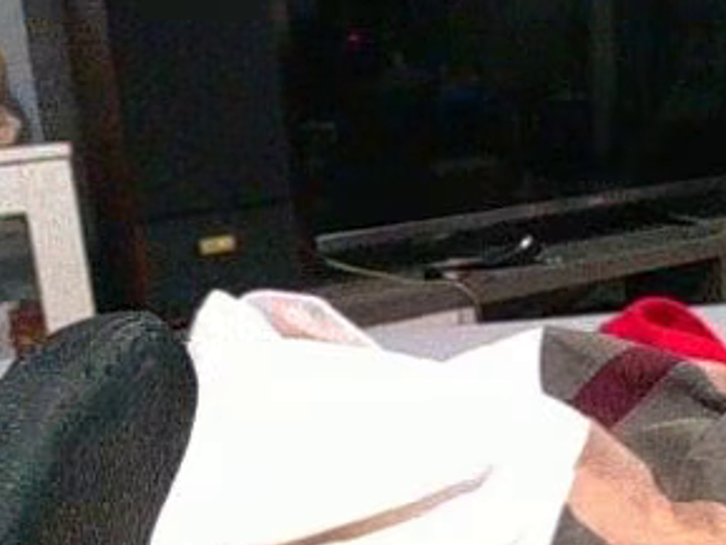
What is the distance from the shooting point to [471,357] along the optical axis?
0.333 m

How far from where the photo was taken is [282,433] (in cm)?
30.2

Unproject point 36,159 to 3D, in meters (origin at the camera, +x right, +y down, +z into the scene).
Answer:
(-0.428, -0.148, 1.383)

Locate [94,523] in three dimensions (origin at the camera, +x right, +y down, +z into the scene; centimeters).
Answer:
(-2.0, 1.9, 7.8)

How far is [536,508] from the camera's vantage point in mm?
237

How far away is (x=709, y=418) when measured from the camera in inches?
11.63

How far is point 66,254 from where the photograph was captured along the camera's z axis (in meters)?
1.413

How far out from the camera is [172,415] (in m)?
0.100

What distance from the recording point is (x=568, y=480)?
0.828ft

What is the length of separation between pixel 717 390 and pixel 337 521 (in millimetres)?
126

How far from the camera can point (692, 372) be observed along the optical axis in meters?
0.307

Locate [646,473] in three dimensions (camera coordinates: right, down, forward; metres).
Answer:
(0.078, 0.055, 0.275)

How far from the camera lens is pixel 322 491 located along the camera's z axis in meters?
0.266
